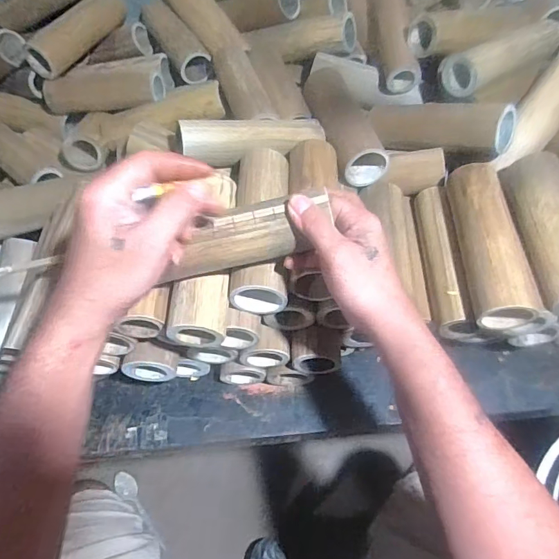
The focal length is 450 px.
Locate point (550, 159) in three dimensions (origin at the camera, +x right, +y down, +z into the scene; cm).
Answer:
(29.7, -13.2, 47.9)

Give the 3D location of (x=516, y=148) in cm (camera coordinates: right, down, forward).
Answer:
(29.0, -16.0, 53.7)

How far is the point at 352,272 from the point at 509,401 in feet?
1.140

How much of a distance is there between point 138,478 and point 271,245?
818mm

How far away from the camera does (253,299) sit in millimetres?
426

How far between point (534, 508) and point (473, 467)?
4.5cm

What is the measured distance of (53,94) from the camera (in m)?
0.680

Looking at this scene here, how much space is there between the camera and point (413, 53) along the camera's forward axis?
0.593 metres

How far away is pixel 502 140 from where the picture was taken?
52.7 centimetres

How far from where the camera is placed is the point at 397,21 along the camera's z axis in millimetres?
616

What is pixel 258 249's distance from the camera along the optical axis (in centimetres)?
37.2

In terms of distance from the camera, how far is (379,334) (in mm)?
333

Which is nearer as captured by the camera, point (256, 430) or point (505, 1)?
point (256, 430)

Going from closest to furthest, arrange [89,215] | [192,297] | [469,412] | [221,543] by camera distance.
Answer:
[89,215], [469,412], [192,297], [221,543]

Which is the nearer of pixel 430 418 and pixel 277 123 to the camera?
pixel 430 418

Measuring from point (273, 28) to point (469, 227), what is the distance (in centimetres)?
45.2

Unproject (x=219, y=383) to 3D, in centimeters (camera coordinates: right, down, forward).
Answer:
(-7.3, 12.6, 55.1)

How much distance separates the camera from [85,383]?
0.301 meters

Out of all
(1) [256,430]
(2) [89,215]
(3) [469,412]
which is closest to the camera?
(2) [89,215]

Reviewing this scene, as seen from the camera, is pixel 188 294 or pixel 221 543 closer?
pixel 188 294

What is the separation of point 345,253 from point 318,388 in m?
0.753

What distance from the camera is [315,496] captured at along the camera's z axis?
3.242ft

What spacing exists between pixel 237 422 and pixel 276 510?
58.9cm
